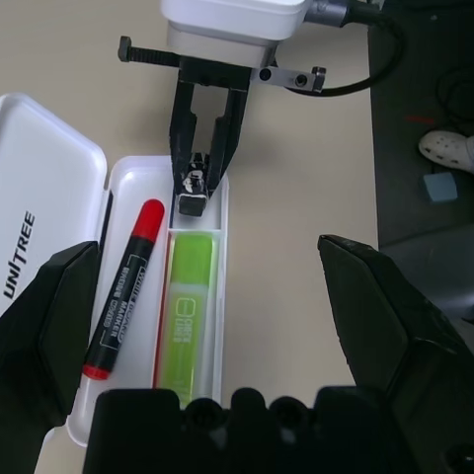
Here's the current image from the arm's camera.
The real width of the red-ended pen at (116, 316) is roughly 1.7 centimetres.
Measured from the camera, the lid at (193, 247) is 26.1 centimetres away.
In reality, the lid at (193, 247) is 2.5 centimetres wide.
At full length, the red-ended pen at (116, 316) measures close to 12.5 centimetres.
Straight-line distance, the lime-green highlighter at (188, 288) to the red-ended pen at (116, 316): 4.8 centimetres.
